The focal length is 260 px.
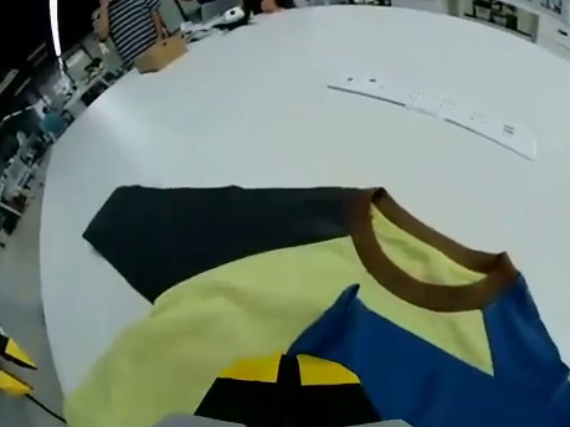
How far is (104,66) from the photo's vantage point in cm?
368.9

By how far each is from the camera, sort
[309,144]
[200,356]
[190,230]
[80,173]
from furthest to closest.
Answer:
1. [80,173]
2. [309,144]
3. [190,230]
4. [200,356]

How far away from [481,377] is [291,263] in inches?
6.51

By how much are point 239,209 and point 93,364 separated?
243 millimetres

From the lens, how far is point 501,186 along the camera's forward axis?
0.19 meters

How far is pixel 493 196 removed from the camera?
7.21 inches

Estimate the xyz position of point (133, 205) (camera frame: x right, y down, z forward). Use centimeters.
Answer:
(-20.5, -1.4, 31.4)

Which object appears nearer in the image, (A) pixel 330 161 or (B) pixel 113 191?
(A) pixel 330 161

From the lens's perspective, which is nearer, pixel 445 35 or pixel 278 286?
pixel 278 286

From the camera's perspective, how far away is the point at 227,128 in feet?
1.18

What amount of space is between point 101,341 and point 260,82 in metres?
0.46

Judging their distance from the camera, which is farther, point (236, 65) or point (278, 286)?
point (236, 65)

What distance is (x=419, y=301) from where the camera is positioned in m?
0.15

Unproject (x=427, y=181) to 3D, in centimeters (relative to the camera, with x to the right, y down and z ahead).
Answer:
(13.0, -3.0, 21.4)

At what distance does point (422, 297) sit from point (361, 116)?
8.69 inches

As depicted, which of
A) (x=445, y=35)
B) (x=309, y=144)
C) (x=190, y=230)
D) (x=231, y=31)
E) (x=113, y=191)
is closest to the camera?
(x=190, y=230)

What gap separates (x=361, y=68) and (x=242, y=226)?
1.050 ft

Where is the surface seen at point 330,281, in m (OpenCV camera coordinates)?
(0.034, 0.049, 0.185)

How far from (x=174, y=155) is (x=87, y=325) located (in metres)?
0.27

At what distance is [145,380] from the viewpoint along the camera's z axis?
171 mm

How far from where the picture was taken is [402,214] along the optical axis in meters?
0.20

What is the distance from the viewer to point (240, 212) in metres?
0.25

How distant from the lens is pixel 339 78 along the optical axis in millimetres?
359
